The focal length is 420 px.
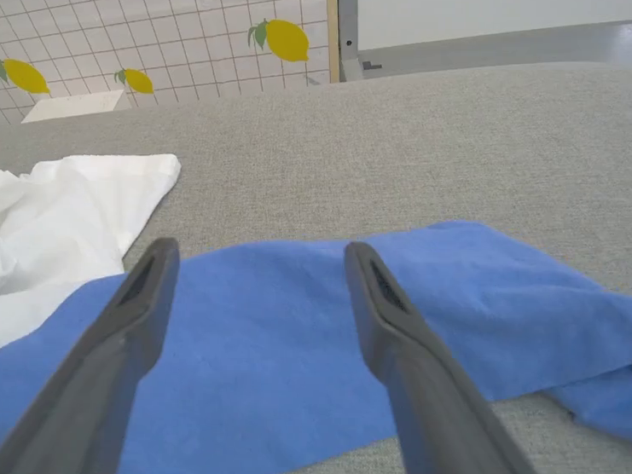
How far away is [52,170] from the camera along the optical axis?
284 mm

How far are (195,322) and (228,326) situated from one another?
1.6 centimetres

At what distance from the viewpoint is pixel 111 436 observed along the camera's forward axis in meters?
0.062

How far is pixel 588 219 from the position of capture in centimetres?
26.4

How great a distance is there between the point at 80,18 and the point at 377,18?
63.8 cm

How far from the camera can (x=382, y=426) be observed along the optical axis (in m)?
0.188

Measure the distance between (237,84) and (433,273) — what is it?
30.95 inches

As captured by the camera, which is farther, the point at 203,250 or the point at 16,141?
the point at 16,141

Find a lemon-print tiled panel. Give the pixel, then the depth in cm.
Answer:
(85, 2), 72.7 cm

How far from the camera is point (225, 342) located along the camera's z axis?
20.1 centimetres

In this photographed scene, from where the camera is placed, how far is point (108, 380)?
6.5cm

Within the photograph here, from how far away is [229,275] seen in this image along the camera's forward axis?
21.6 centimetres

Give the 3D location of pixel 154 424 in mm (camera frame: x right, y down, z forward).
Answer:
(-70, 82, 179)

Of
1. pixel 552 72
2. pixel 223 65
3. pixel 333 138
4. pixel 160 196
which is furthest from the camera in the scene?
pixel 223 65

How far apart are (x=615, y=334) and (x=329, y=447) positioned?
0.122m

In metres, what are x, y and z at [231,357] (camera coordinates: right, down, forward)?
(-0.040, 0.057, 0.198)

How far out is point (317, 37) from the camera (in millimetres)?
813

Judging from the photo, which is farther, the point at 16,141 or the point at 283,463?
the point at 16,141
